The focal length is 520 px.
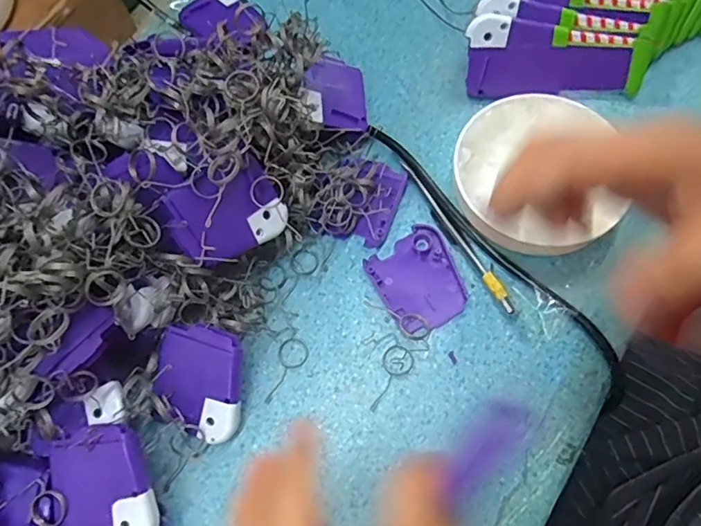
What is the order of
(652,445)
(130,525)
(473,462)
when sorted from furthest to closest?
(652,445) → (473,462) → (130,525)

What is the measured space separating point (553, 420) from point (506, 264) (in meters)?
0.09

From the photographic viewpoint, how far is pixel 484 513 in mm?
278

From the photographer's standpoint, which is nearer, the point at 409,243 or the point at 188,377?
the point at 188,377

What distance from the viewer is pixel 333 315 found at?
32.5 cm

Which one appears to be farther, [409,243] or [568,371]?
[409,243]

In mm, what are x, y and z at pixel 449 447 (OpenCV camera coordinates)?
(56, 104, 292)

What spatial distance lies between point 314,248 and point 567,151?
0.17 metres

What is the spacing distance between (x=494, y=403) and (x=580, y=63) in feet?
0.77

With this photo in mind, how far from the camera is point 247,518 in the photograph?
17.0 centimetres

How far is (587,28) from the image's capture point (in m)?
0.35

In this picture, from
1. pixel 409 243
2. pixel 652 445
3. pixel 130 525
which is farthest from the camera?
pixel 652 445

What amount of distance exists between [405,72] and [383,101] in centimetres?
2.9

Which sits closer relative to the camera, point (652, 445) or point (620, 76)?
point (620, 76)

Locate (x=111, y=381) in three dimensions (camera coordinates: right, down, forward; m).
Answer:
(-0.133, 0.066, 0.290)

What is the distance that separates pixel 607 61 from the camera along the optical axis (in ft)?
1.15

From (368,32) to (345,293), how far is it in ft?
0.70

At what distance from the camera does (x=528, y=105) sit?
342mm

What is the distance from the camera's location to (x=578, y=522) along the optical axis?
41.1 centimetres

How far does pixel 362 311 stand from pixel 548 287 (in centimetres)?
11.5

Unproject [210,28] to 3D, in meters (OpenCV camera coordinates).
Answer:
(-0.107, -0.179, 0.397)

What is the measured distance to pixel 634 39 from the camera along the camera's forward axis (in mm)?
344

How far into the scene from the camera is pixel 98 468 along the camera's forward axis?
263 millimetres
